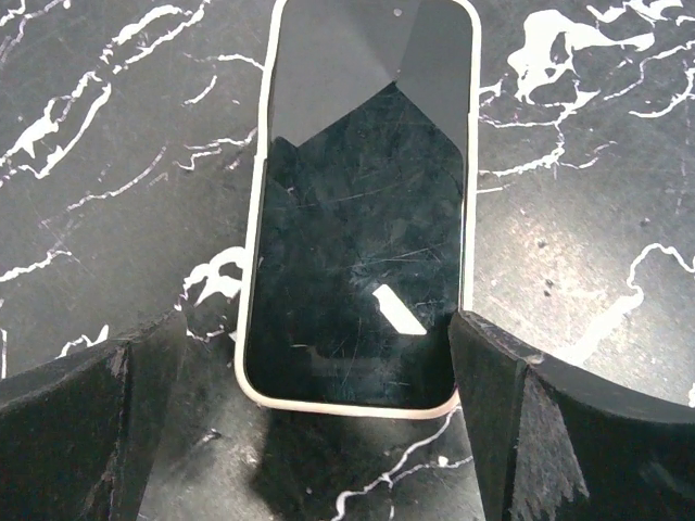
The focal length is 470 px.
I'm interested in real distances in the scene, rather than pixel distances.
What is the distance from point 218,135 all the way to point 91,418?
116mm

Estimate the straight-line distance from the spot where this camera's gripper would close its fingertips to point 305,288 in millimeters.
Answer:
19

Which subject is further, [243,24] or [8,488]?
[243,24]

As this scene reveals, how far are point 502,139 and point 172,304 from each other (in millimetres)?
135

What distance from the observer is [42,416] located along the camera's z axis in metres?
0.075

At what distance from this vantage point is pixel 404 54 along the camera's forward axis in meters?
0.180

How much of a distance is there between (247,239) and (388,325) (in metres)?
0.059

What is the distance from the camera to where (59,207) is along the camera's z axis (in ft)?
0.563

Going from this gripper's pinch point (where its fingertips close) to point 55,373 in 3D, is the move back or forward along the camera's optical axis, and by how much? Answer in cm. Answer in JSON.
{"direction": "back", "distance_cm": 5.9}

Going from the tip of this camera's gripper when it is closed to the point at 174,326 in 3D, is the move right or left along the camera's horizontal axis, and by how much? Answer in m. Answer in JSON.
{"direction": "left", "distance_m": 0.042}

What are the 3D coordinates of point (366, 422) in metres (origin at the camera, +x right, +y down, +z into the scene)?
(0.006, 0.056, 0.160)

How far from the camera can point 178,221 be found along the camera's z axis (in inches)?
6.73

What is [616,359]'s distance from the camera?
6.46 inches

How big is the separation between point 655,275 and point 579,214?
0.112ft

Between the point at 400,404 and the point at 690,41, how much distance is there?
0.177 metres

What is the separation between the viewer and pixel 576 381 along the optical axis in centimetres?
8.9

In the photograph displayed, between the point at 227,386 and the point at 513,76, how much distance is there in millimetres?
156

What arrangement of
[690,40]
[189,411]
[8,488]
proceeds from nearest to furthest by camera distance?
[8,488], [189,411], [690,40]

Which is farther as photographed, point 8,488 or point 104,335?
point 104,335

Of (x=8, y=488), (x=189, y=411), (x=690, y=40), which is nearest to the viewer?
(x=8, y=488)

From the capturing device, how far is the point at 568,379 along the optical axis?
9.1 cm

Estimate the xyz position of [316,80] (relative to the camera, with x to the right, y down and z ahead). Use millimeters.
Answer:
(-12, -68, 178)

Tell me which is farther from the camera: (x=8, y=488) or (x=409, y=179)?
(x=409, y=179)

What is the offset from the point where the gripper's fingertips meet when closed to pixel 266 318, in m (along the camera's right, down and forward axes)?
(-0.018, 0.001, 0.015)

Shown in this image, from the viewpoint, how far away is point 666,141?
176 mm

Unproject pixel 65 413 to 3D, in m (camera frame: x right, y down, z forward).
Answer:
(-0.050, 0.027, 0.082)

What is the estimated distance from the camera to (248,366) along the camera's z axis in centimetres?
16.2
